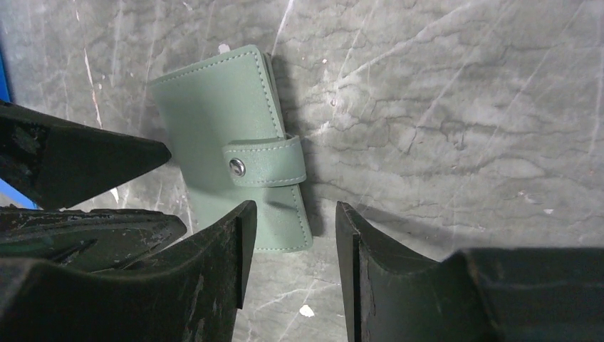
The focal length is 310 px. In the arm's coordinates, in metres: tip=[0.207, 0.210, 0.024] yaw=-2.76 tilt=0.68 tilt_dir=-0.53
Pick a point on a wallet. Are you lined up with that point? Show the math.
Wallet: at (238, 156)
Spot straight below the gripper: (302, 202)
Offset right in the image ~ -0.031 m
Offset up in the image ~ 0.023 m
Image right, in the arm's axes = (cos(yaw), sin(yaw)) = (cos(-2.76), sin(-2.76)) = (-0.928, -0.372)
Image up, in the arm's axes = (-sin(yaw), cos(yaw)) = (0.372, -0.928)
Move = offset right * image right + offset up * image up = -0.031 * (-0.928, -0.372) + 0.023 * (0.372, -0.928) = (0.037, -0.010) m
Goal = tip + move = (0.207, 0.210) + (0.037, -0.010) = (0.244, 0.200) m
Length of the move = sqrt(0.037**2 + (-0.010)**2) = 0.038 m
Lined up (within 0.02 m)? 0.038 >= 0.02, so no
